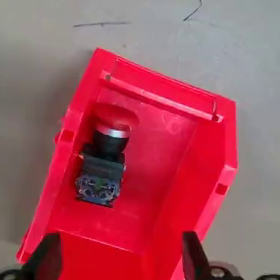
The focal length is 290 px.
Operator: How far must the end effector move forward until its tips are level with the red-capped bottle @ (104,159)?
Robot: 0.066m
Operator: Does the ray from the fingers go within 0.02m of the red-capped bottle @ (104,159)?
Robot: No
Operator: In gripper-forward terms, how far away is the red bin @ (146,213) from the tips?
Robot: 0.100m
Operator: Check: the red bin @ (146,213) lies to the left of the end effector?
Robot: No
